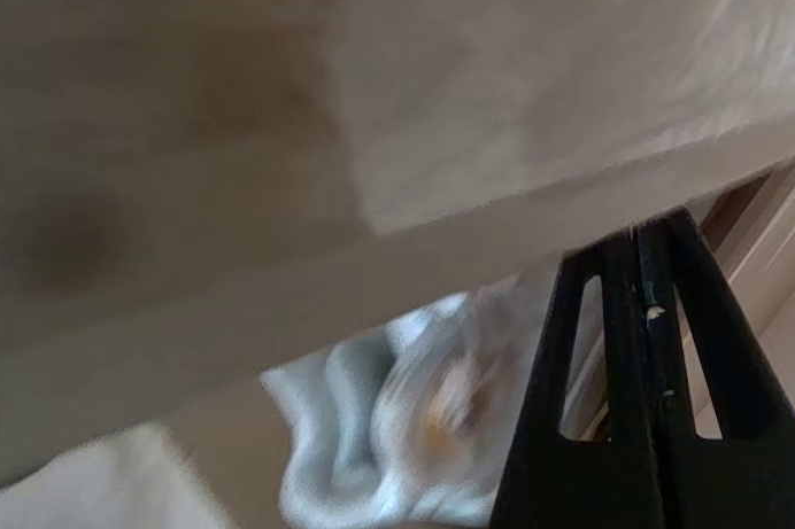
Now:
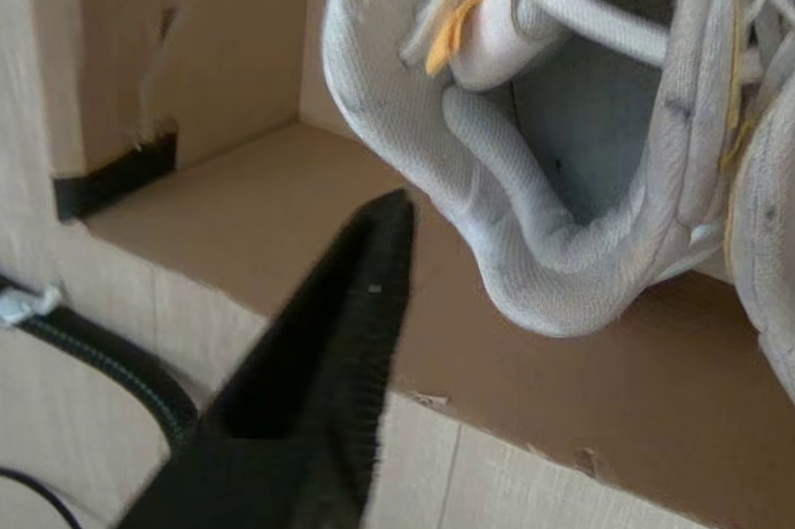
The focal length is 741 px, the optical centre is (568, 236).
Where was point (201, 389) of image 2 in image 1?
[71, 384]
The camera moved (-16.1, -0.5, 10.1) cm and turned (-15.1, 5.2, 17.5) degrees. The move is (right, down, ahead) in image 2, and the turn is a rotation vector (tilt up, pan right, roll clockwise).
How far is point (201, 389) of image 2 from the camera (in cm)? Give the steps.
Same point in image 1: (71, 384)
Lens distortion: small
With the camera's turn undone = (71, 384) rotated by (15.1, -5.2, -17.5) degrees = (34, 348)
Shift in x = 34 - 201 = -167 px
Pixels from centre = 34 - 568 = -534 px
Depth = (focal length * move right - pixels from centre * move ahead) / shift = (741 * (-16.1) - (-534) * 10.1) / (-167) = (-11930.1 - (-5393.4)) / (-167) = -6536.7 / (-167) = 39.1 cm
